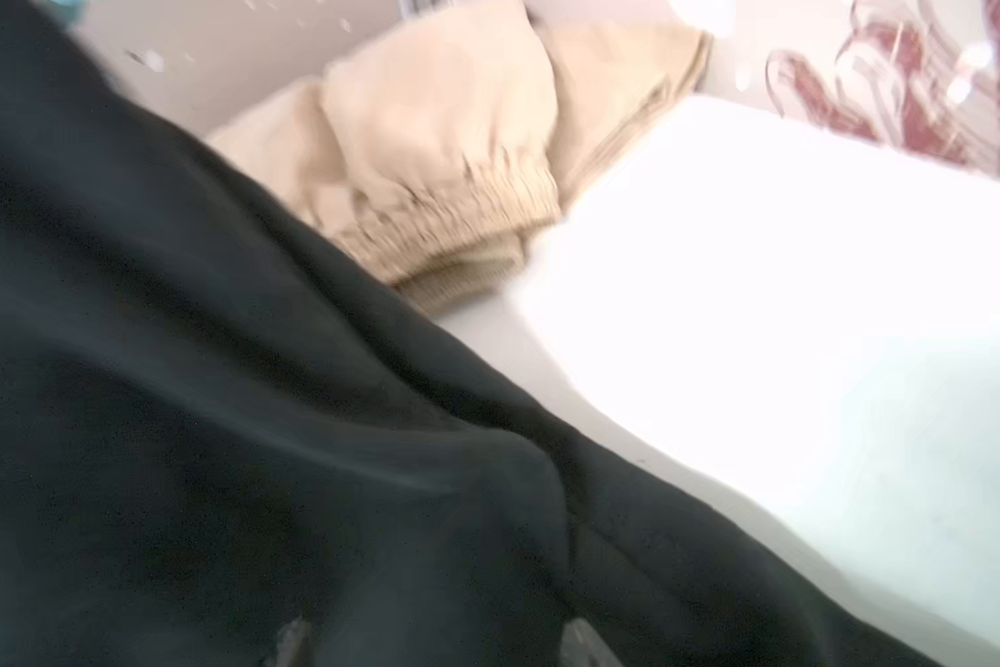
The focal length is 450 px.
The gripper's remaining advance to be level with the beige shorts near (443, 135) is 24.8 centimeters.
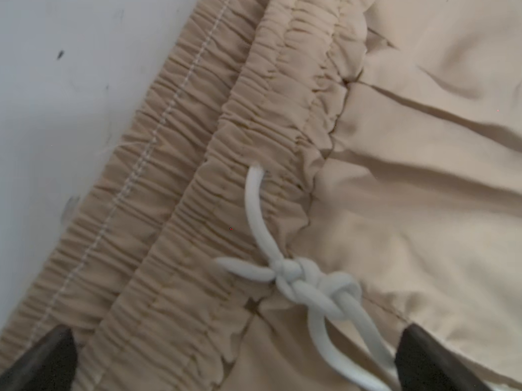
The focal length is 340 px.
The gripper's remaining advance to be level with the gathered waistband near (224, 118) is 5.0 centimeters.
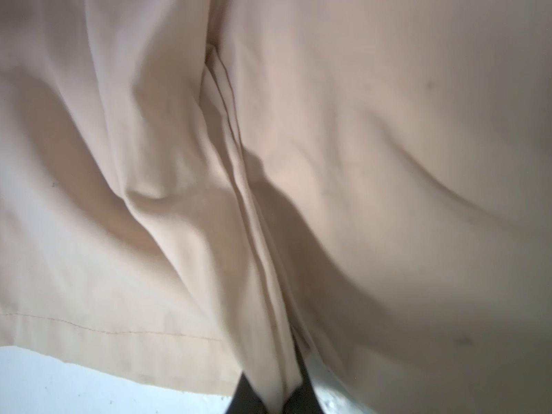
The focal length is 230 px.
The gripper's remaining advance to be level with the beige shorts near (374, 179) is 2.5 centimeters.
